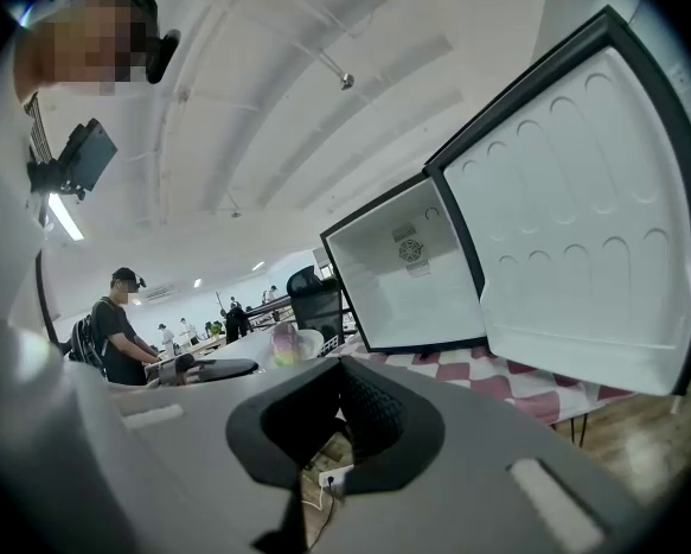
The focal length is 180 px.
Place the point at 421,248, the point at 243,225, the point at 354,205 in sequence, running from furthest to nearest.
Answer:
the point at 354,205 > the point at 243,225 > the point at 421,248

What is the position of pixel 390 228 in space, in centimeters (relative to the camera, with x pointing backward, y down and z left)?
(-69.0, -19.4, -18.0)

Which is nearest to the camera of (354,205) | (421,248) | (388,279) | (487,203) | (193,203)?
(487,203)

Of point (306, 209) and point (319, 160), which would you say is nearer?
point (319, 160)

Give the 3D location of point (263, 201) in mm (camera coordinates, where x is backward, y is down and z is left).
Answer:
(-4198, -1973, 2123)

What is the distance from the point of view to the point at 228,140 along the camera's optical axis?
2.165 m

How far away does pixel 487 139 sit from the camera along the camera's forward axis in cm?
20.9

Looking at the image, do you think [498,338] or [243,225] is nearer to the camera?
[498,338]

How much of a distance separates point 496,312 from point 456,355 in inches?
8.55

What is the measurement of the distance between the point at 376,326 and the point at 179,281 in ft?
19.667

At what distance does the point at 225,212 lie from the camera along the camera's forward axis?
3531 millimetres

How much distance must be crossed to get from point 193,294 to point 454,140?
20.257 ft

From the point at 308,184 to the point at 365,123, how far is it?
2.063 metres

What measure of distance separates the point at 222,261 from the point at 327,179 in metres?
3.726

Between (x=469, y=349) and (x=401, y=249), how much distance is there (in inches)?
16.86

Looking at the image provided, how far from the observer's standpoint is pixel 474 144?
233mm

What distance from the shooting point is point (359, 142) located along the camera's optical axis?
11.253 ft

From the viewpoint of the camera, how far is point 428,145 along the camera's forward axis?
346.2 centimetres

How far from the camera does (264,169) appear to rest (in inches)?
126.86

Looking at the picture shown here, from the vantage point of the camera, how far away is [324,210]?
553.2cm

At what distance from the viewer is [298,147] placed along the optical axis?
10.002 ft

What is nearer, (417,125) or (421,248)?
(421,248)

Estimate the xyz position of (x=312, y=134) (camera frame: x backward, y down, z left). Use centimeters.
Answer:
(-286.2, -272.9, 62.9)
